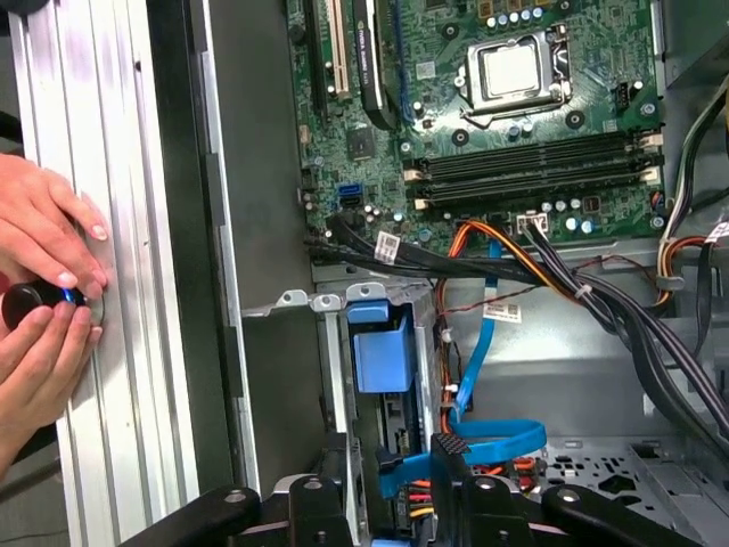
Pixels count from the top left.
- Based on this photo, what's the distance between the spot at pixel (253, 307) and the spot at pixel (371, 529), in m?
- Close to 0.119m.
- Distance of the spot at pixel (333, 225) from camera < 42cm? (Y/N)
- Y
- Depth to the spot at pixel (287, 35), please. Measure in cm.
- Looks like 34.4cm.
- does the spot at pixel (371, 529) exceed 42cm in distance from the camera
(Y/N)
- N
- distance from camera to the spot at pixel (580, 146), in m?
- Approximately 0.296m.
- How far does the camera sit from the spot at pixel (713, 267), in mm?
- Looks like 229mm.
